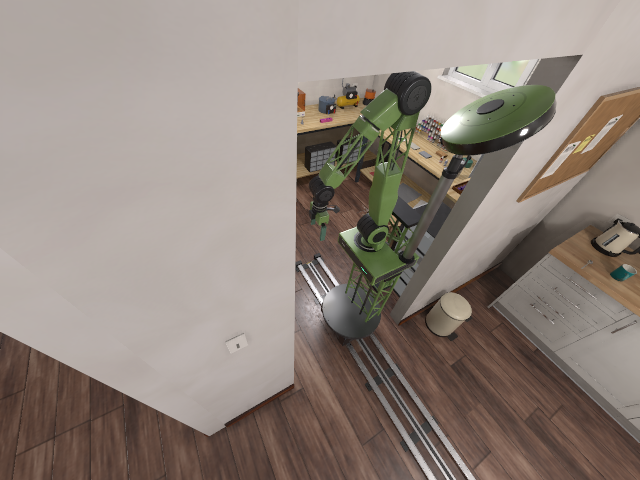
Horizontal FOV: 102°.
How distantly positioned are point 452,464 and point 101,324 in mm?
2222

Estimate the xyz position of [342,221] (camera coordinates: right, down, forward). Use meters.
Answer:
(0.282, -0.232, 3.263)

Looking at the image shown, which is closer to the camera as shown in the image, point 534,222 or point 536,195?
point 536,195

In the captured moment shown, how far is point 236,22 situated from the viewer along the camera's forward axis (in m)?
0.362

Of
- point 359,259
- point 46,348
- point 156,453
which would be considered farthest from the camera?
point 156,453

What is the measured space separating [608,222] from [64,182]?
10.207ft

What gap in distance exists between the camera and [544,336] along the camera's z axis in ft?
7.192

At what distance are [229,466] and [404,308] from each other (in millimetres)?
1644

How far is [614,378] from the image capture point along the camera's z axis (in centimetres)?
186.5

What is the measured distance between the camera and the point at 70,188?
0.396 meters

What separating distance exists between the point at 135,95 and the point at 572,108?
61.51 inches

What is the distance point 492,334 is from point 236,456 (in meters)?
2.304

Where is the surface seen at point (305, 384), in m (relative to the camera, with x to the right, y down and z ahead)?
(-0.111, 1.108, 1.997)

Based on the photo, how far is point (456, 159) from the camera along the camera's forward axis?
985 millimetres

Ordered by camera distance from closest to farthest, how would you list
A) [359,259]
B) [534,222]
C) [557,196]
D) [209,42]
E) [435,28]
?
[209,42]
[435,28]
[359,259]
[557,196]
[534,222]

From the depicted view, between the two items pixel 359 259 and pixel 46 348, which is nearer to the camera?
pixel 46 348

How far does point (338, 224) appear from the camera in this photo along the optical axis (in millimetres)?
3221

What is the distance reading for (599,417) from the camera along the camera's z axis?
2.001m

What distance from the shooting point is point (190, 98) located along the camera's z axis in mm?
395

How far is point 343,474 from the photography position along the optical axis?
1666 mm

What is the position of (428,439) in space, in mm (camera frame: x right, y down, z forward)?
(751, 1381, 1802)

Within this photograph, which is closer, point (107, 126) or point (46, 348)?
point (107, 126)

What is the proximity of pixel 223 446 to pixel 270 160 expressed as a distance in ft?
6.549
